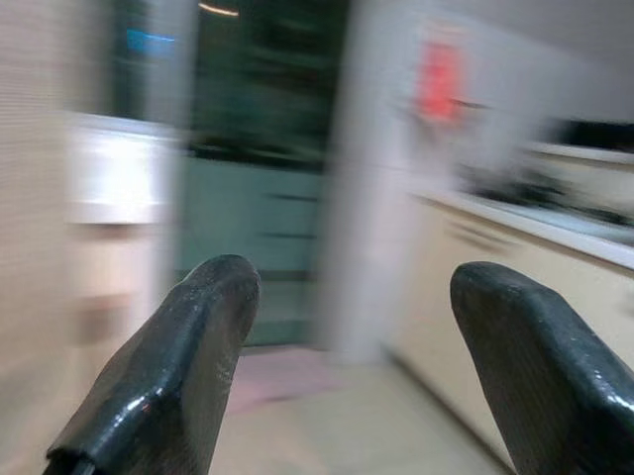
Pixel [471, 264] and pixel [577, 367]: which of them is farther from the lens?
A. pixel [471, 264] B. pixel [577, 367]
Answer: A. pixel [471, 264]
Pixel [518, 285] is less than 10 cm from camera, true?
A. Yes B. No
Answer: A. Yes
At what distance from the camera does pixel [524, 349] appear?
A. 1.9 cm B. 3.6 cm C. 13.5 cm D. 7.0 cm
Answer: D. 7.0 cm
Find the distance between pixel [480, 362] and the camera.
A. 12.7 cm B. 8.7 cm
Answer: B. 8.7 cm
How far back from the lens is pixel [490, 305]?
A. 8.1 cm B. 4.0 cm
Answer: A. 8.1 cm
